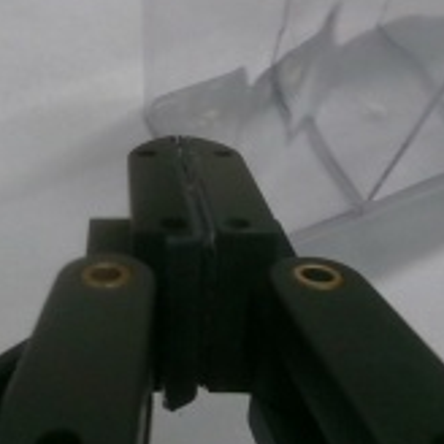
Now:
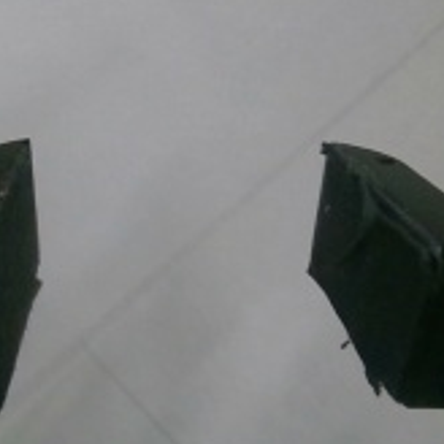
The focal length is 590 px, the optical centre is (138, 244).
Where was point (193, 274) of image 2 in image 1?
out of view
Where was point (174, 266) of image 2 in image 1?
out of view
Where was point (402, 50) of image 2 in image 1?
out of view
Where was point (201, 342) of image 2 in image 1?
out of view
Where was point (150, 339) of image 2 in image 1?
out of view
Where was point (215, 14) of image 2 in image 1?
out of view
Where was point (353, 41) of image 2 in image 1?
out of view
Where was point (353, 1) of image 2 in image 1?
out of view
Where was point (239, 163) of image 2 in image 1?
out of view
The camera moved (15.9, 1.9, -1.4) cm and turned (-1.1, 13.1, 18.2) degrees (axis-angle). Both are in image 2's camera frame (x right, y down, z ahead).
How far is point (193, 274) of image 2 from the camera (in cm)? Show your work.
Same point in image 1: out of view, so can't triangulate
Estimated depth ≈ 17.0 cm
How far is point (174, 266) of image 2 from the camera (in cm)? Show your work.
Same point in image 1: out of view, so can't triangulate
Estimated depth ≈ 17.1 cm
